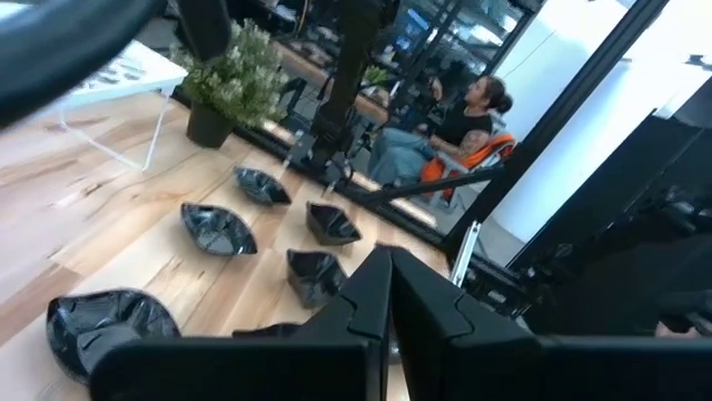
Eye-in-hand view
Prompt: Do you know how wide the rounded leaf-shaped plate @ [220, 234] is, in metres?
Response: 0.081m

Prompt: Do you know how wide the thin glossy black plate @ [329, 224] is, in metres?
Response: 0.083m

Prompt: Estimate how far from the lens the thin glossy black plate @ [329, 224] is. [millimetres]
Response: 617mm

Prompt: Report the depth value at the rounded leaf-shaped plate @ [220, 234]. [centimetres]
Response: 45.9cm

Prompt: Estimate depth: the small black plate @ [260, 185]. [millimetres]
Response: 613mm

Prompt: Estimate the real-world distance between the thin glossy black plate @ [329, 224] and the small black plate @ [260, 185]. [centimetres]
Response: 13.4cm

